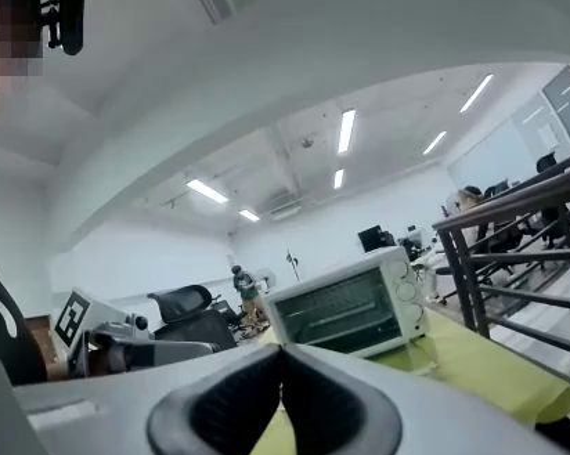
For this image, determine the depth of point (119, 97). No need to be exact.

approximately 162 centimeters

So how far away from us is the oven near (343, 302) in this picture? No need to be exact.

approximately 57 centimeters

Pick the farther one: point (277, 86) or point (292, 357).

point (277, 86)

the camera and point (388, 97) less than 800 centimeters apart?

yes

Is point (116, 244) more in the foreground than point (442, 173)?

yes

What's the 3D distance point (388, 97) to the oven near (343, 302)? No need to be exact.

approximately 418 centimeters

